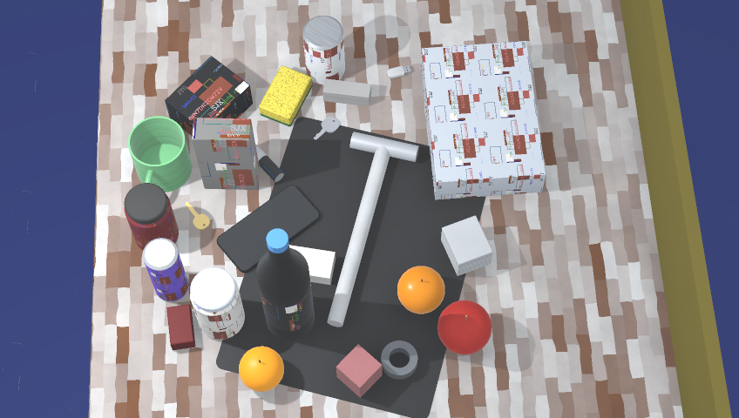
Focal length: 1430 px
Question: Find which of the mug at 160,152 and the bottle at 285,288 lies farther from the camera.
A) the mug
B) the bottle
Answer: A

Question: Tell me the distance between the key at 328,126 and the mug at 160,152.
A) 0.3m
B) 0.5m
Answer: A

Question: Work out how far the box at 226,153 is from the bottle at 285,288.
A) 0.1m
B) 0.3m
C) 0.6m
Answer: B

